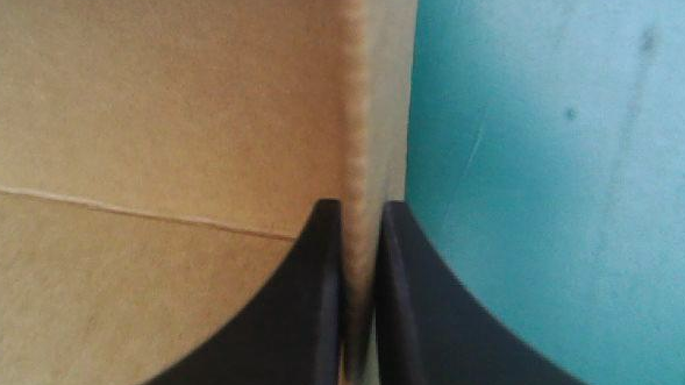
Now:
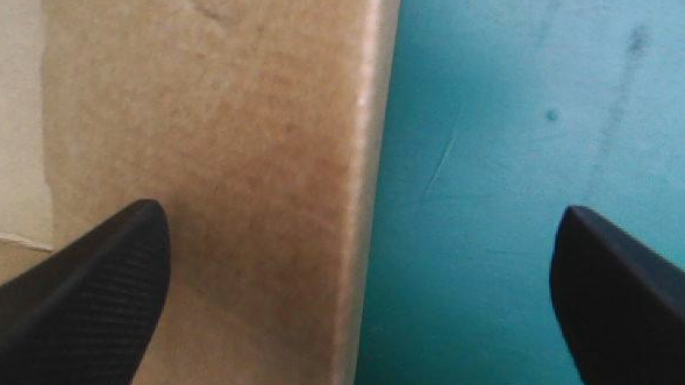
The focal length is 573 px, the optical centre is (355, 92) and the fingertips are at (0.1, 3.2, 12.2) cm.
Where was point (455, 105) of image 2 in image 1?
[481, 104]
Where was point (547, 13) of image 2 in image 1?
[562, 18]
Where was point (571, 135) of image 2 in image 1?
[591, 131]
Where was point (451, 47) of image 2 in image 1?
[476, 50]
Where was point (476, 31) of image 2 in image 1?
[498, 36]
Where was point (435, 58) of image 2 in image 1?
[462, 61]
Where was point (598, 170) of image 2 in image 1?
[619, 165]
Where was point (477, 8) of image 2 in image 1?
[499, 16]
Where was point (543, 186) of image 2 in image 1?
[567, 180]
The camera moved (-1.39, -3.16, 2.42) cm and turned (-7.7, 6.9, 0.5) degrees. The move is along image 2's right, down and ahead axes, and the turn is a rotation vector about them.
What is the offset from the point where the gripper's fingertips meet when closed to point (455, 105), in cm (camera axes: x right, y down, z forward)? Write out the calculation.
Match in image 1: (481, 104)
Lens distortion: small
Corrected for the turn = (481, 104) rotated by (7.7, -6.9, -0.5) degrees = (410, 26)
Parallax in y = 26 - 105 = -79 px
Pixels from centre = 26 - 92 = -66 px
Depth = (focal length * move down - pixels from centre * move ahead) / parallax = (573 * (-3.16) - (-66) * 2.42) / (-79) = (-1810.68 - (-159.72)) / (-79) = -1650.96 / (-79) = 20.9 cm
Right of the camera = (x - centre x) * depth / focal length = (455 - 355) * 20.9 / 573 = 3.6 cm
Down from the camera = (y - centre y) * depth / focal length = (105 - 92) * 20.9 / 573 = 0.5 cm
From the fingertips = (right, down, depth) - fingertips = (3.6, 0.5, 20.9) - (0.1, 3.2, 12.2) = (3.5, -2.7, 8.7) cm
Would the fingertips close on that exact spot? no
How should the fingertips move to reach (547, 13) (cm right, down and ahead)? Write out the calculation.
Match in image 1: (562, 18)
Lens distortion: small
Corrected for the turn = (562, 18) rotated by (7.7, -6.9, -0.5) degrees = (490, -60)
Parallax in y = -60 - 13 = -73 px
Pixels from centre = -60 - 92 = -152 px
Depth = (focal length * move down - pixels from centre * move ahead) / parallax = (573 * (-3.16) - (-152) * 2.42) / (-73) = (-1810.68 - (-367.84)) / (-73) = -1442.84 / (-73) = 19.8 cm
Right of the camera = (x - centre x) * depth / focal length = (547 - 355) * 19.8 / 573 = 6.6 cm
Down from the camera = (y - centre y) * depth / focal length = (13 - 92) * 19.8 / 573 = -2.7 cm
From the fingertips = (right, down, depth) - fingertips = (6.6, -2.7, 19.8) - (0.1, 3.2, 12.2) = (6.5, -5.9, 7.6) cm
Would the fingertips close on that exact spot? no
